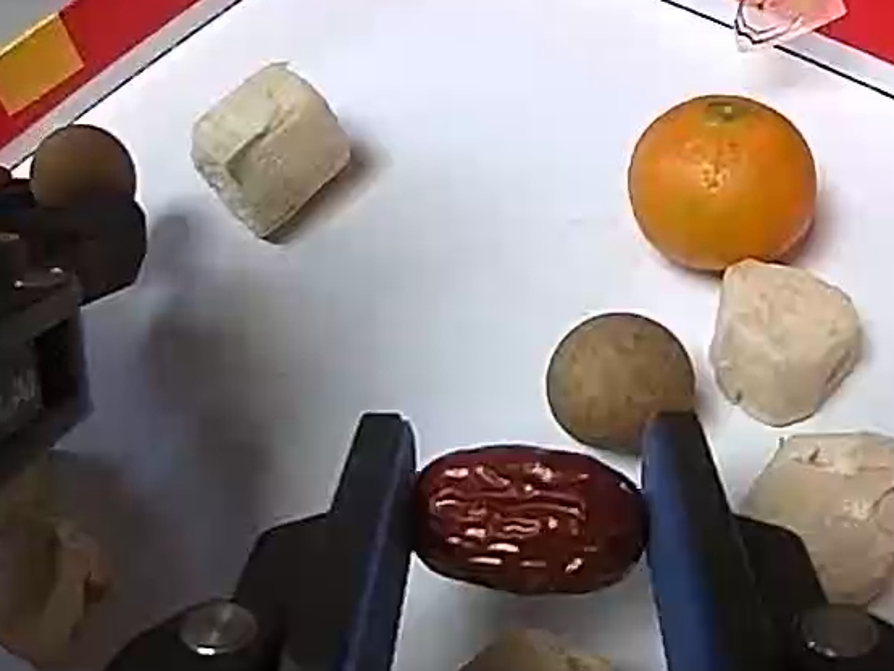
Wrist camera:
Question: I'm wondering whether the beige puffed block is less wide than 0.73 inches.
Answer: no

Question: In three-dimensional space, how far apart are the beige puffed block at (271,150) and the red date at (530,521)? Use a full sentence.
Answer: A string stretched from the beige puffed block to the red date would measure 4.2 inches.

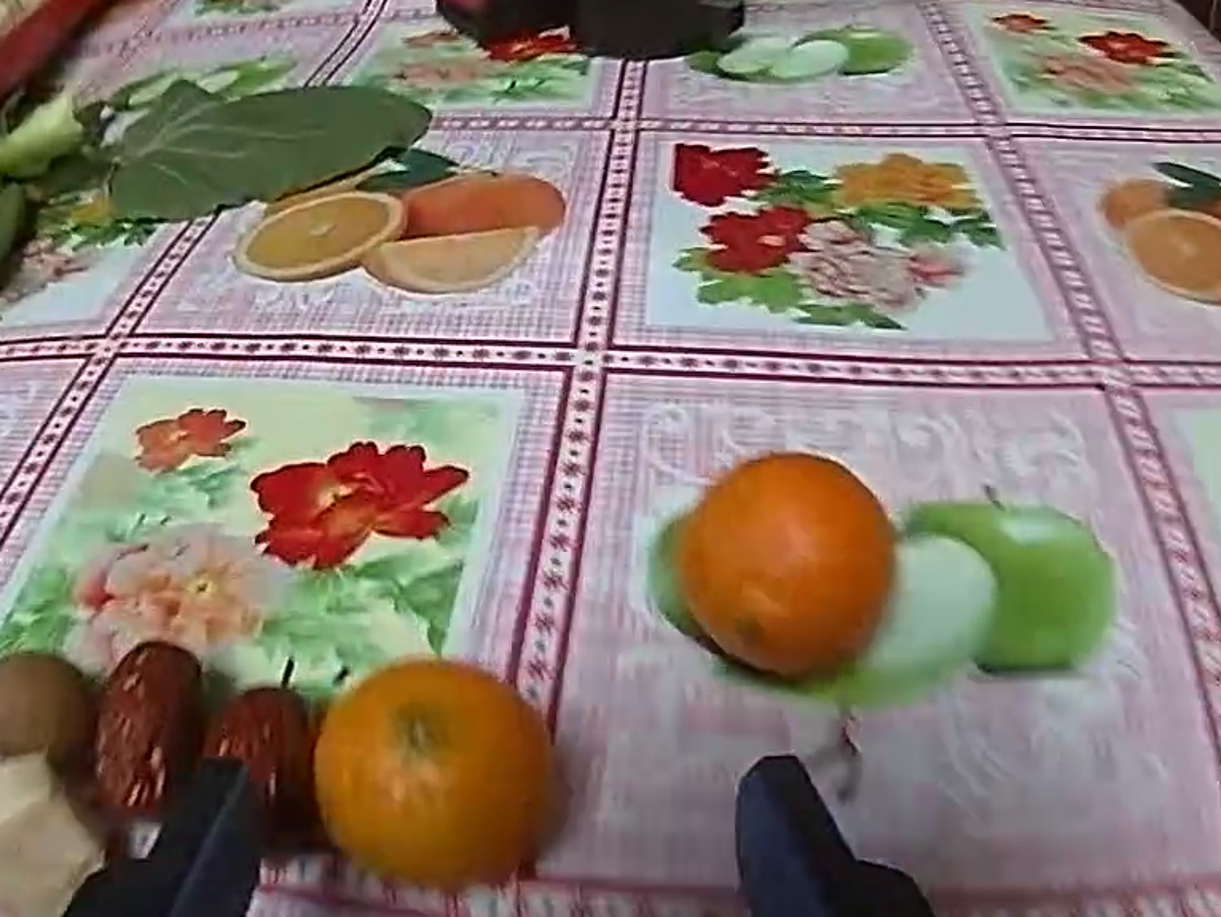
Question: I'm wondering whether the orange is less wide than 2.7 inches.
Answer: yes

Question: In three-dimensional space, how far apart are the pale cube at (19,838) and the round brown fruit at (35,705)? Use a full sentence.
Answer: A string stretched from the pale cube to the round brown fruit would measure 0.9 inches.

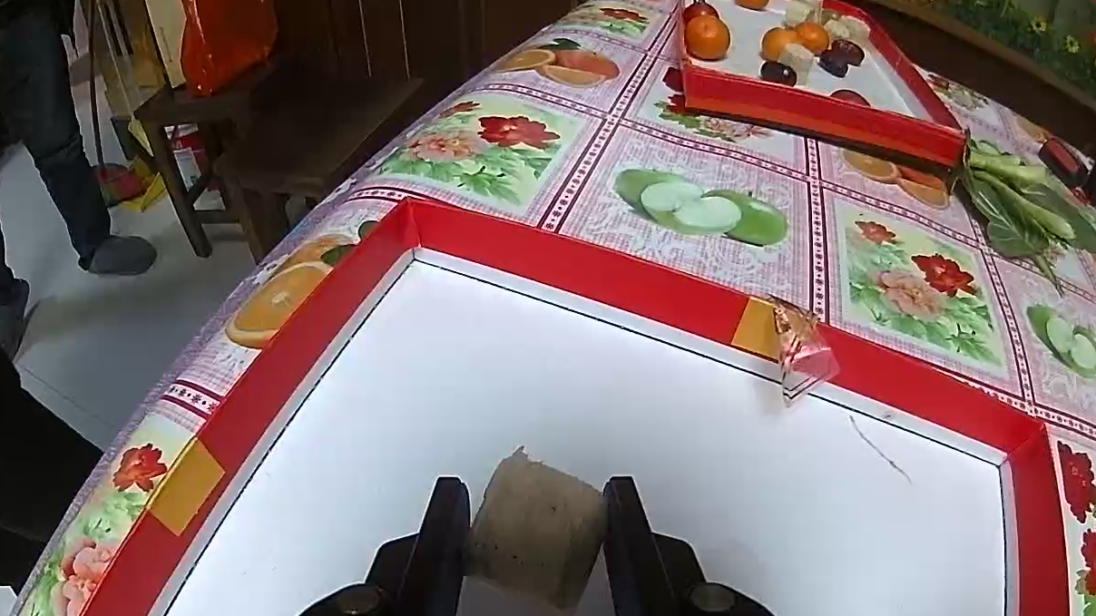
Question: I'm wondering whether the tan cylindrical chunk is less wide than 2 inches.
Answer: yes

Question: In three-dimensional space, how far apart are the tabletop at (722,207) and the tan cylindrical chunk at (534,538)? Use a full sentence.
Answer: A string stretched from the tabletop to the tan cylindrical chunk would measure 8.2 inches.

